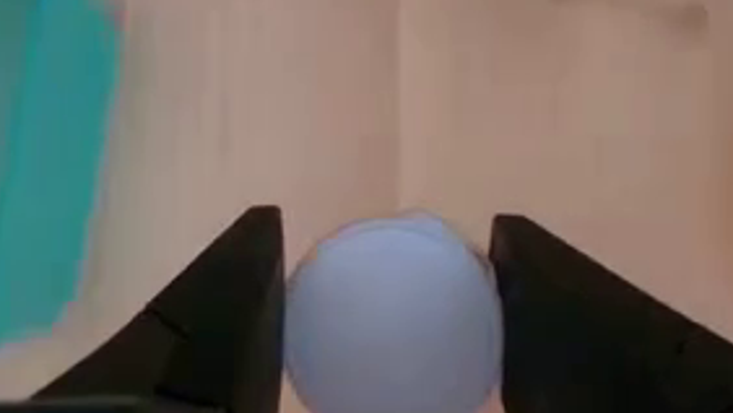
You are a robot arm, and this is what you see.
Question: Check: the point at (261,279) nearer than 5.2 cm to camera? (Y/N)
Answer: N

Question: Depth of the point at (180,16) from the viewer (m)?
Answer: It's about 0.279 m away.

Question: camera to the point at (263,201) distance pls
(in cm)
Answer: Approximately 26.7 cm.

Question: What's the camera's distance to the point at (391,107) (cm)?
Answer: 26.8 cm from the camera.

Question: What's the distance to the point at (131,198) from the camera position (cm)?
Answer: The point at (131,198) sits about 27.1 cm away.

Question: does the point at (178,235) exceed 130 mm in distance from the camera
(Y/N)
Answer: Y

